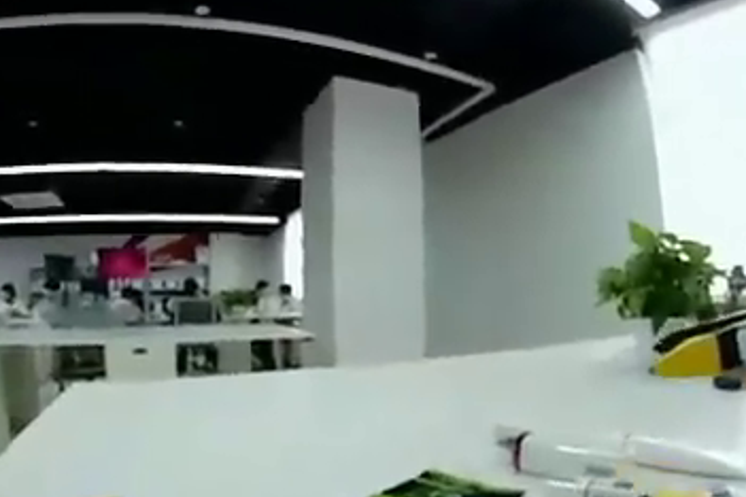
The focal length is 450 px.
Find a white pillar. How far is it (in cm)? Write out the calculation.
Pixel: (360, 130)
Edge pixels: (305, 221), (422, 219)
Span in pixels = √((422 − 305)² + (221 − 219)²) = 117 px
Actual span ≈ 85.8 cm
Depth = focal length × actual span ÷ span in pixels = 450 × 85.8 ÷ 117 = 330.0 cm
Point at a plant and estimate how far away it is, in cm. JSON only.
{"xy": [662, 283], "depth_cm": 93.9}
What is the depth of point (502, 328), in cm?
349.1
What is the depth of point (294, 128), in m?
4.05
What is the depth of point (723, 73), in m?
1.69
